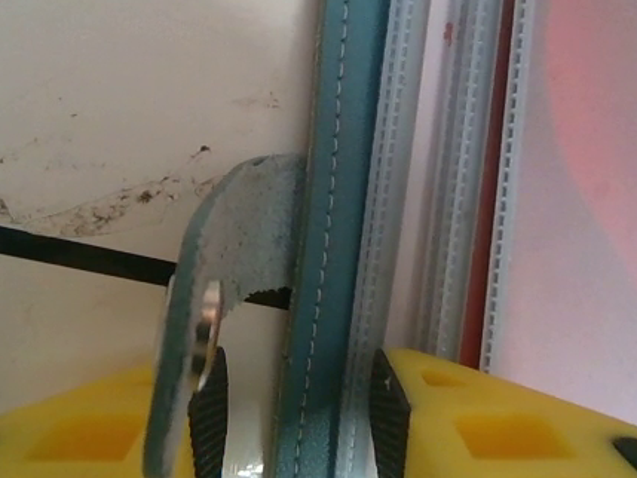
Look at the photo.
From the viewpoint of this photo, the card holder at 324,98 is 90mm away.
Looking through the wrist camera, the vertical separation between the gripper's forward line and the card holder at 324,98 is 41mm up.
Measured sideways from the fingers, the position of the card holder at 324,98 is 4mm right.
